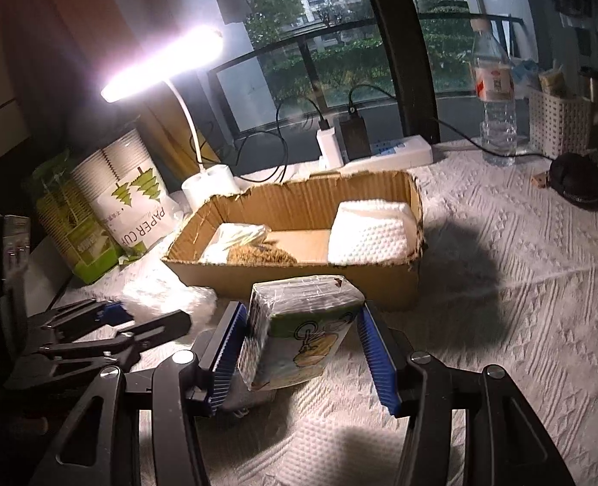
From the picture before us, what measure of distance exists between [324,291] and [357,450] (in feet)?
0.40

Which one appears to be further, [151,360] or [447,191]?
[447,191]

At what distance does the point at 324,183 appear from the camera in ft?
0.95

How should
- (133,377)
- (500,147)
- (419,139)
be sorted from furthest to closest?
(419,139) → (500,147) → (133,377)

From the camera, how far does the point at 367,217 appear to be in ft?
0.72

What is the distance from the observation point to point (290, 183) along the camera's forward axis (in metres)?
0.30

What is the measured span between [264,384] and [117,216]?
413 mm

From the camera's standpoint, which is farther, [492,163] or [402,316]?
[492,163]

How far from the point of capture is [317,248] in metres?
0.30

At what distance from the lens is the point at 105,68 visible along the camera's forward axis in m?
0.32

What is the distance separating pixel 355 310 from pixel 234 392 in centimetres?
11.7

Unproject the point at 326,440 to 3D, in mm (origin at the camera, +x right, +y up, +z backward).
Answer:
(18, -137, -145)

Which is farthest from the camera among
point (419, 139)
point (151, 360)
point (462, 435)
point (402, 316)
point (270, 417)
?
point (419, 139)

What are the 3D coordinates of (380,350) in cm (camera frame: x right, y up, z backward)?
(2.9, -3.8, -8.6)

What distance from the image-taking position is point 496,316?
0.543 feet

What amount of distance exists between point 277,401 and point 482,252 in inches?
9.09

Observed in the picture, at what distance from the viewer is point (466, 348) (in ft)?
0.52

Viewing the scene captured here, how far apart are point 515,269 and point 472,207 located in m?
0.11

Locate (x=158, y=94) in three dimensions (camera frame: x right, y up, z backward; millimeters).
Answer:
(-280, 293, -412)

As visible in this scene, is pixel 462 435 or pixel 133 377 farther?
pixel 462 435

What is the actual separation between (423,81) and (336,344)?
489 mm

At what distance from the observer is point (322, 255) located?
0.29 meters

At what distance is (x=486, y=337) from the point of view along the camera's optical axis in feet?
0.52
